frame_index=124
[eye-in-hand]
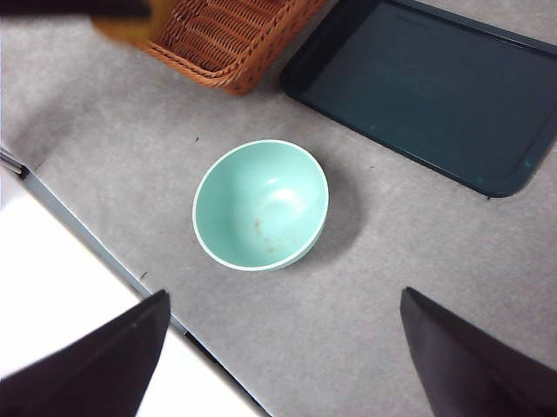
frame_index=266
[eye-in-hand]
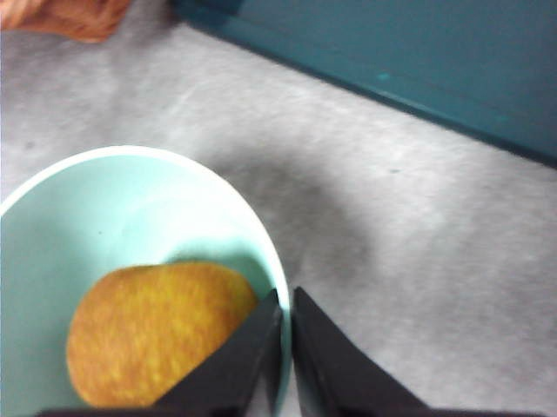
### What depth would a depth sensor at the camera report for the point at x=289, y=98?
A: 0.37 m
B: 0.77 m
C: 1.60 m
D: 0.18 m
D

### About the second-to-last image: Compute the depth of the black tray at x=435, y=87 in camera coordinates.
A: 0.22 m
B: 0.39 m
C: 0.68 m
B

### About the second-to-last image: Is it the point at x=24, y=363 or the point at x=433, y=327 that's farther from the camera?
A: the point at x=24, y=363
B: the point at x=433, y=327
A

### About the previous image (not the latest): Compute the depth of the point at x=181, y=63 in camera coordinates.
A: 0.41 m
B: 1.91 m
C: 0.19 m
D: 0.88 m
A

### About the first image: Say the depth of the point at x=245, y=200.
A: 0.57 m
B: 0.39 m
B

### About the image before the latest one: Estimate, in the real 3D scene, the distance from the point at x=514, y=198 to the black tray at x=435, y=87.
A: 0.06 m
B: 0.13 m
B

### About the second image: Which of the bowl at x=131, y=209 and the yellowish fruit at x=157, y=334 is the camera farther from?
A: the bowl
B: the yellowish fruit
A

